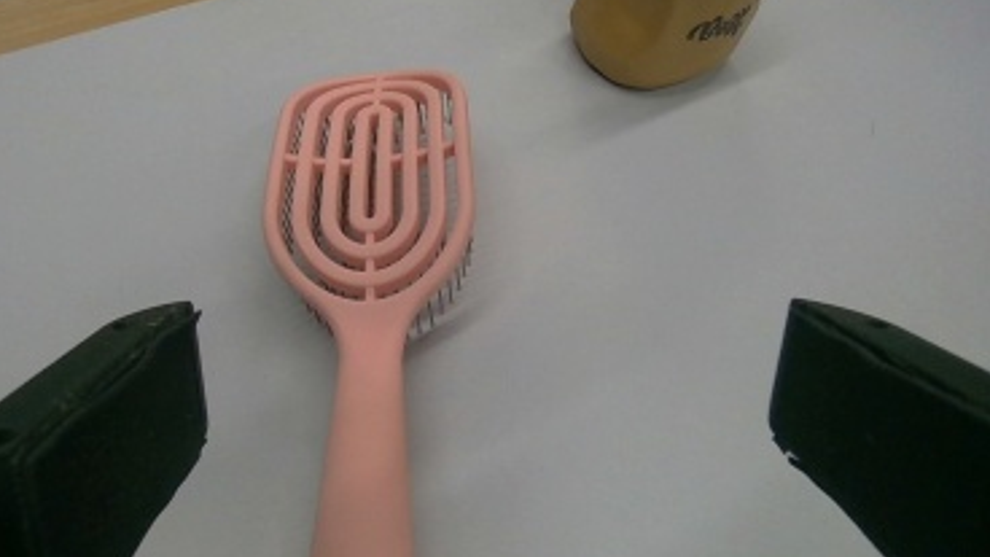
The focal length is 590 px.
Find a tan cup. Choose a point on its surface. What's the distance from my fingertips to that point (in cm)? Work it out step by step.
Where the fingertips would meet: pixel (475, 324), depth ≈ 11.4 cm
Tan cup: pixel (660, 12), depth ≈ 25.1 cm
Forward = object depth - fingertip depth = 25.1 - 11.4 = 13.7 cm
Right of the fingertips ≈ 9.2 cm
Down from the fingertips ≈ -12.6 cm
Total distance = sqrt(forward^2 + right^2 + down^2) = sqrt(13.7^2 + 9.2^2 + (-12.6)^2) = 20.8 cm
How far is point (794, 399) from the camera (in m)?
0.083
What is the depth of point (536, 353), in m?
0.208
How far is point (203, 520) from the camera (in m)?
0.176
